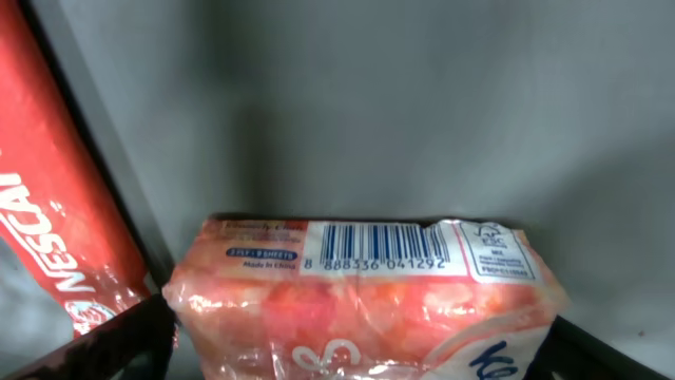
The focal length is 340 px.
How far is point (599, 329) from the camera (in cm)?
9.2
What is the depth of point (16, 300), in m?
0.109
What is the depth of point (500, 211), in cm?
7.3
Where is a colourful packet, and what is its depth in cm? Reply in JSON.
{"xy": [308, 300], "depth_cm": 6.1}
